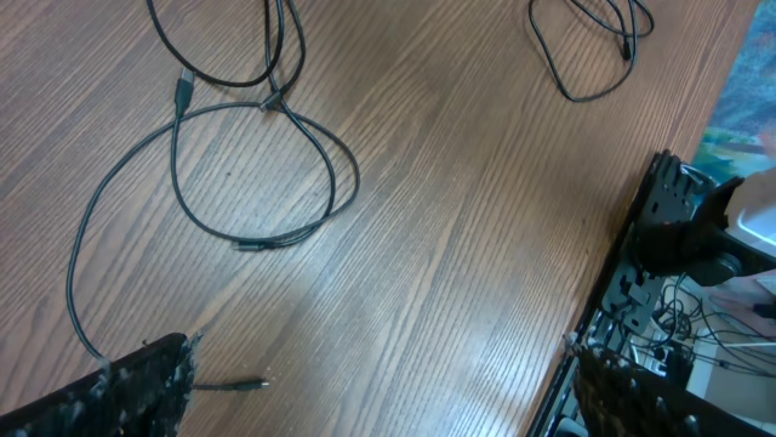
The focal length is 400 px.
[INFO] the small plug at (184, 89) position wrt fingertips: 8.3 inches left; 0.6 inches up; 13.8 inches forward
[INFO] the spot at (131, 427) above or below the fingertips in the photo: below
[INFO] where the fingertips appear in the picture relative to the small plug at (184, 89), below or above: below
